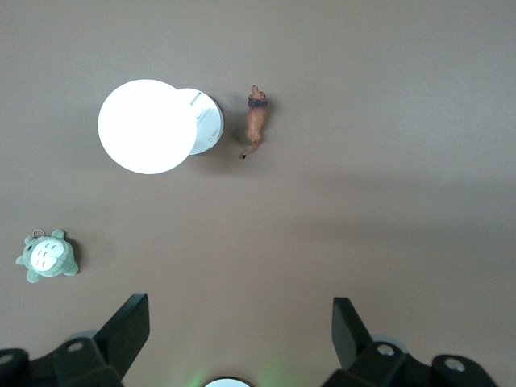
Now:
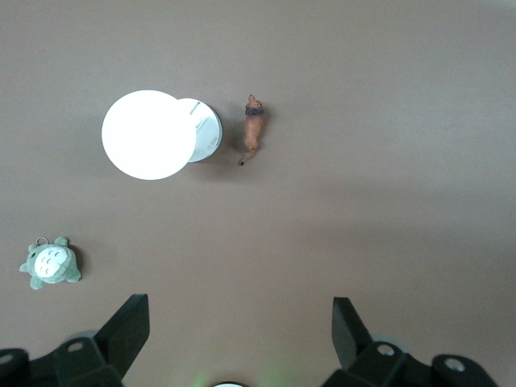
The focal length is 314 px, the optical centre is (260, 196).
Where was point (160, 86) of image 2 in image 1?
[159, 75]
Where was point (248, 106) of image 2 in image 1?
[251, 98]
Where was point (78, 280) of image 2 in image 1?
[76, 273]
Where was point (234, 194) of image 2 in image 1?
[235, 188]
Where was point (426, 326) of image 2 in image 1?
[428, 324]
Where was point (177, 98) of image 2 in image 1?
[177, 88]
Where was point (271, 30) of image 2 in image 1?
[275, 17]
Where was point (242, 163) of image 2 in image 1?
[244, 156]
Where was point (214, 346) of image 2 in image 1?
[213, 341]
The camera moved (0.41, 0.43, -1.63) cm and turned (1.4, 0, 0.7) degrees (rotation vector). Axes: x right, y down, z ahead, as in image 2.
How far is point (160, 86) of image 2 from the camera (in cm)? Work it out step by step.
Match in image 1: (159, 75)
Lens distortion: small
Corrected for the turn = (159, 75) rotated by (-1.4, 0, -0.7) degrees = (158, 85)
Disparity in x = 158 - 160 = -2 px, too small to triangulate
Depth ~ 60.2 cm
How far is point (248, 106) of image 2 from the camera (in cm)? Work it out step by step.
Match in image 1: (251, 98)
Lens distortion: small
Corrected for the turn = (251, 98) rotated by (-1.4, 0, -0.7) degrees = (250, 106)
Disparity in x = 250 - 248 = 2 px, too small to triangulate
Depth ~ 53.9 cm
